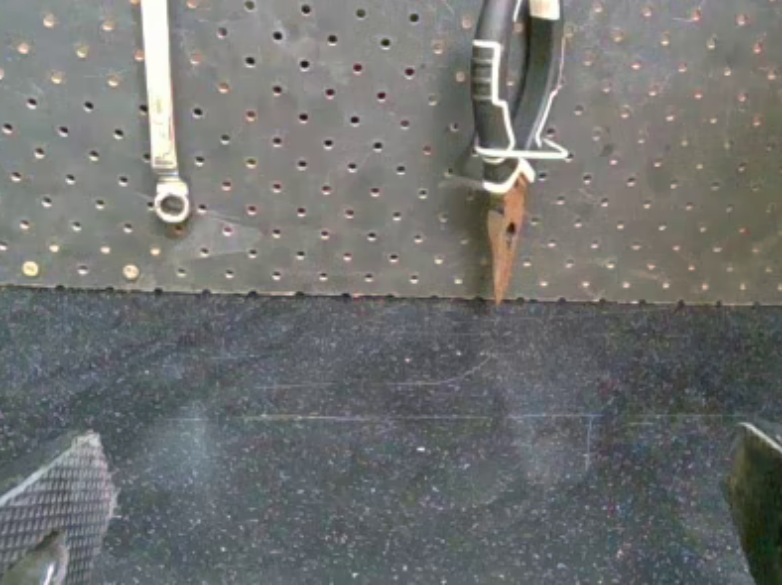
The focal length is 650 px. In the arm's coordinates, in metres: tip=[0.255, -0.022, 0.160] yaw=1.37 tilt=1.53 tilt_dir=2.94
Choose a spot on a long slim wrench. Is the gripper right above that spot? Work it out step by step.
Long slim wrench: at (153, 38)
Where the gripper would land: below the image
Error right in the image ≈ -0.131 m
Error up in the image ≈ 0.227 m
Image right, in the arm's axes = (cos(yaw), sin(yaw)) = (cos(1.37), sin(1.37)) = (0.199, 0.980)
Image up, in the arm's axes = (-sin(yaw), cos(yaw)) = (-0.980, 0.199)
Move = error right * image right + error up * image up = -0.131 * (0.199, 0.980) + 0.227 * (-0.980, 0.199) = (-0.249, -0.083) m
New position = tip + move = (0.255, -0.022) + (-0.249, -0.083) = (0.006, -0.105) m
Distance to move = sqrt((-0.249)^2 + (-0.083)^2) = 0.262 m
Lined up (within 0.02 m)? 0.262 >= 0.02, so no
